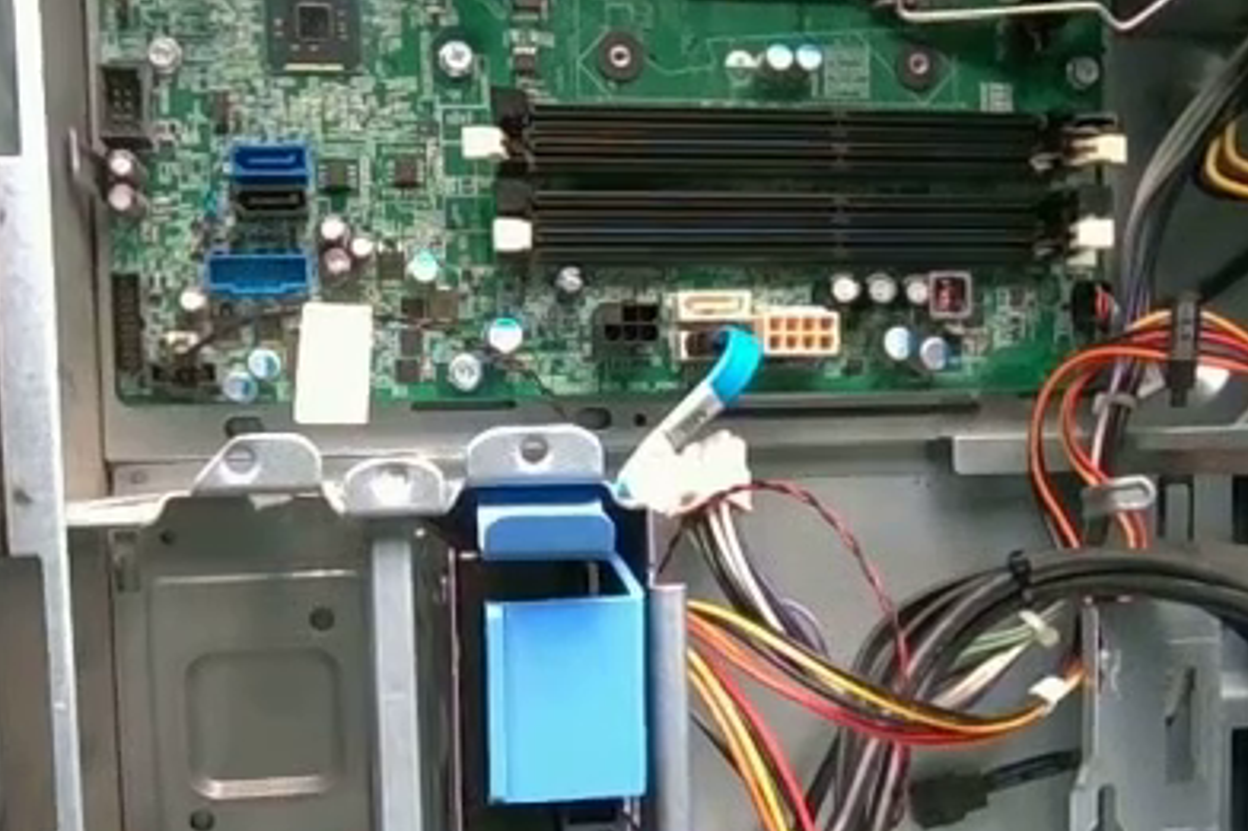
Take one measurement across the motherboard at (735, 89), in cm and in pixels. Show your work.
Real span: about 24.1 cm
Edges: (97, 89), (1096, 89)
Apparent span = 1096 - 97 = 999 px
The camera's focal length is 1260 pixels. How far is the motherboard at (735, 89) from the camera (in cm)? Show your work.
Distance = focal length * real span / apparent span = 1260 * 24.1 / 999 = 30.4 cm
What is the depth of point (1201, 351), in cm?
28.6
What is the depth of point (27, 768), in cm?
14.3
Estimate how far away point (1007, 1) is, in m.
0.308
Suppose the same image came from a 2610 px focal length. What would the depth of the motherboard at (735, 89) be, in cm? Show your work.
Distance = focal length * real span / apparent span = 2610 * 24.1 / 999 = 63.0 cm
